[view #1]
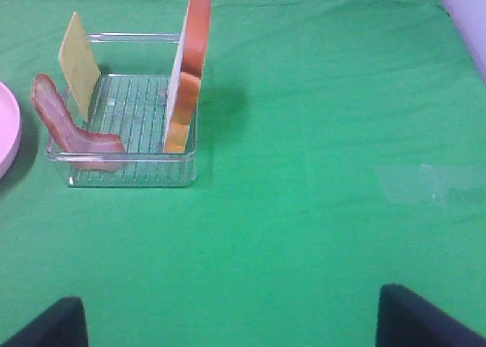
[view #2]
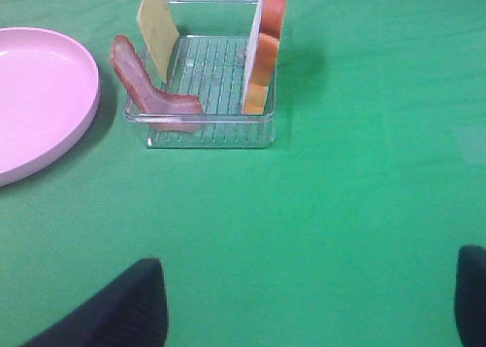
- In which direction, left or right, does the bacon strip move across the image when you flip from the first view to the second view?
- Right
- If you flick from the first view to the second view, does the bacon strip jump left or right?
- Right
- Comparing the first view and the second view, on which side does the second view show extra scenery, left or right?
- Left
